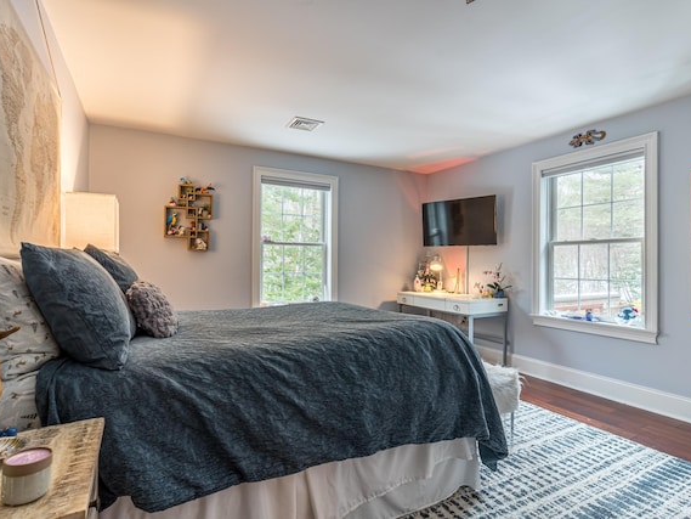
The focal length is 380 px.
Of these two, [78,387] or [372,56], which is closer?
[78,387]

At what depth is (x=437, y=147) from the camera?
416cm

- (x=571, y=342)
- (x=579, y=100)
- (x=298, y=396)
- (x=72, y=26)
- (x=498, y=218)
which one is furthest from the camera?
(x=498, y=218)

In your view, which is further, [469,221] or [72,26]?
[469,221]

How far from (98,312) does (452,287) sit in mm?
4235

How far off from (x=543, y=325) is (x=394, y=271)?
72.9 inches

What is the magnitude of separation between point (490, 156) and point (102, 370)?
4334 millimetres

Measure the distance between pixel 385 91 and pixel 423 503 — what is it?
2568mm

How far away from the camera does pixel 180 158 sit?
3742mm

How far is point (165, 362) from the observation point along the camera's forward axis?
130 cm

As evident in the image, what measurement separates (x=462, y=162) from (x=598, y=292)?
209cm

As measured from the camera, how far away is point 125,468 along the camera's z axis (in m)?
1.13

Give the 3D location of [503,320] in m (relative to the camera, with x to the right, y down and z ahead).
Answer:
(1.75, 0.67, 4.31)

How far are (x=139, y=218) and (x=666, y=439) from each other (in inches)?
176

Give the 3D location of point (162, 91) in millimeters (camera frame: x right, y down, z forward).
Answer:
(-1338, -1222, 2775)

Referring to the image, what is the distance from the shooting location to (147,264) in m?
3.60

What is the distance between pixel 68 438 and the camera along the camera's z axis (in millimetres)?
878

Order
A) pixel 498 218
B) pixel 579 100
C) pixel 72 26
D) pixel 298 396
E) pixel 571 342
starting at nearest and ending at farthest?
pixel 298 396, pixel 72 26, pixel 579 100, pixel 571 342, pixel 498 218

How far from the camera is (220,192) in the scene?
3927 millimetres

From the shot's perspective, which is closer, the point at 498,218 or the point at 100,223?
the point at 100,223

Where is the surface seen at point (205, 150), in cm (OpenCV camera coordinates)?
(-141, -111, 386)

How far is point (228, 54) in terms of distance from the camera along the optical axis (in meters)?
2.30

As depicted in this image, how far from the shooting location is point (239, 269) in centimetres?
402
